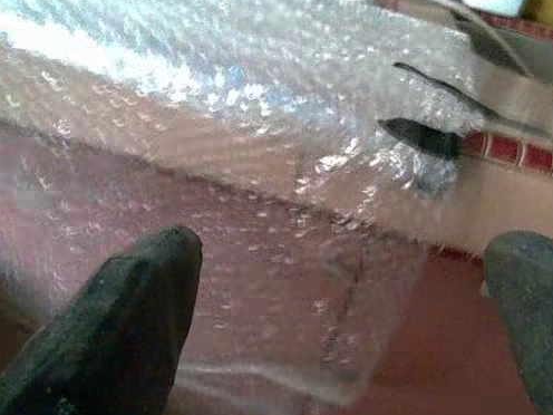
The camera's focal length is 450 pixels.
Depth of the point at <498, 242> from the viewer?
3.8 inches.
Is the point at <141, 401> more in the foreground than the point at <326, 277>? Return a boolean.
True
what depth is the point at <49, 109> at
11.3 inches.
distance the point at <49, 109> and the point at <225, 212>
4.9 inches.
What distance separates the point at <190, 142> from the camera?
10.6 inches.
Along the viewing direction, how far away is the point at <225, 212>?
11.7 inches.
Checking: how far is the point at <500, 134> from my camera right now?
9.7 inches.
distance the point at <498, 242> and the point at <141, 401>
3.1 inches.
